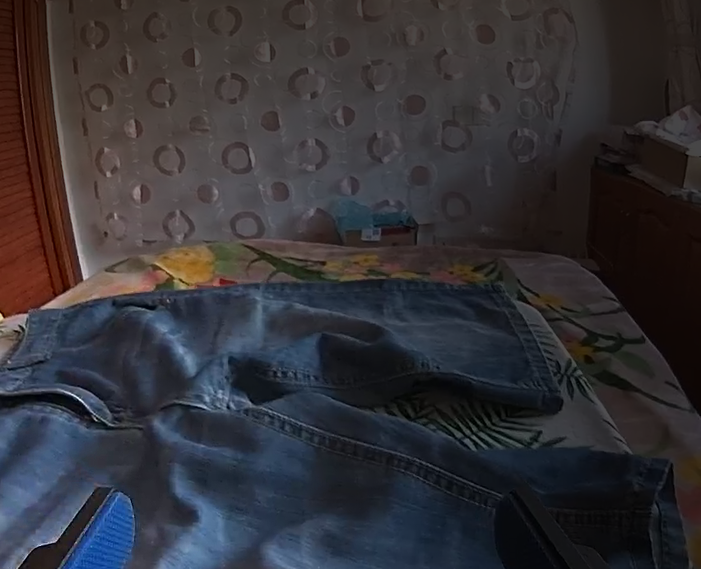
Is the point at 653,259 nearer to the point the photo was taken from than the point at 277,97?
yes

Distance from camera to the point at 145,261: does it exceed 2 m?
no

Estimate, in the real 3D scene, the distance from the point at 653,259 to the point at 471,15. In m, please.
Somewhere around 1.18 m.

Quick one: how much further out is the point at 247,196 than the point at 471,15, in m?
0.33 m.

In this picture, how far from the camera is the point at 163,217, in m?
2.24 m or so.

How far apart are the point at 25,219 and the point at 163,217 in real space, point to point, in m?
I'd say 1.00 m.

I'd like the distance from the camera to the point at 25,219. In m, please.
I'd estimate 1.25 m.

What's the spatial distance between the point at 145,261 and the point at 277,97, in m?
I get 1.01 m.

